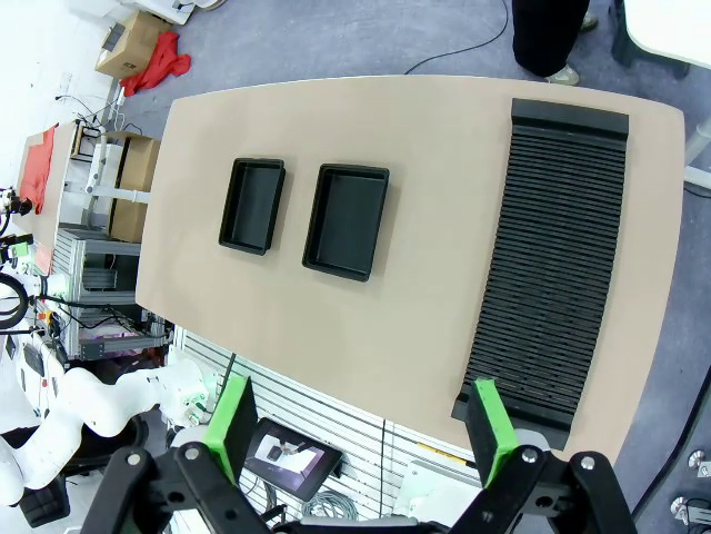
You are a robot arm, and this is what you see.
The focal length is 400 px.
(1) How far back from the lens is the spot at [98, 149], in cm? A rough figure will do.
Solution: I'd say 212 centimeters.
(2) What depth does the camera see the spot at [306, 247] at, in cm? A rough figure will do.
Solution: 71 centimeters.
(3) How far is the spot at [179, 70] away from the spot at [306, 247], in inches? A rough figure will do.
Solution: My estimate is 96 inches.
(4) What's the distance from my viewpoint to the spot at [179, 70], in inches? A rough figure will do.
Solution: The spot at [179, 70] sits about 92 inches away.
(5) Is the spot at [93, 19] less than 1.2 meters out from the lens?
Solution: no
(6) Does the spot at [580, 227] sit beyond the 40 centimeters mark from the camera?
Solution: yes
